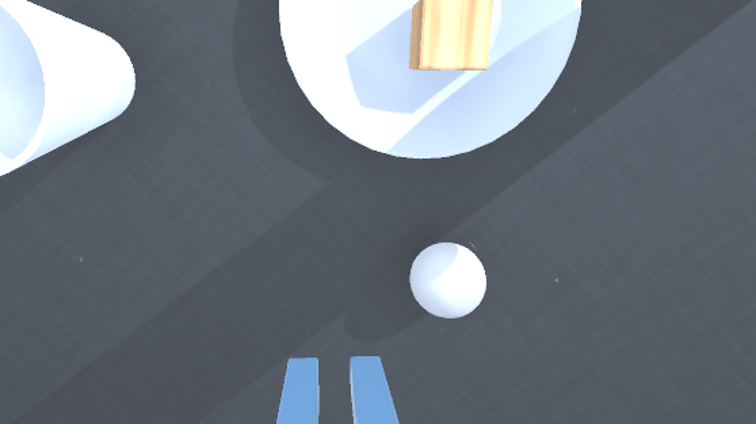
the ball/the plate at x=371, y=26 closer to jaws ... ball
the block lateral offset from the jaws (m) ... right by 0.058
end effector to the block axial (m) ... 0.095
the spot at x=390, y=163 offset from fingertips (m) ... right by 0.037, up by 0.047 and forward by 0.134
